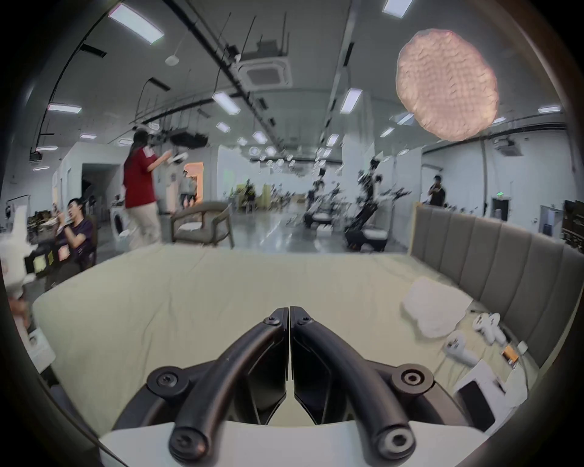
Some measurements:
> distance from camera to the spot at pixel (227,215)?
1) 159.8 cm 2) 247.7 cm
1)
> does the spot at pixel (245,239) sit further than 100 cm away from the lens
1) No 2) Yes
2)
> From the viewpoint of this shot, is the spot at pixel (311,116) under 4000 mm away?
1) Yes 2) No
2)
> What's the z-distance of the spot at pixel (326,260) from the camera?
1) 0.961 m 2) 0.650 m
1)
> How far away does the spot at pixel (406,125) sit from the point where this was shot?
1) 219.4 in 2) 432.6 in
1)
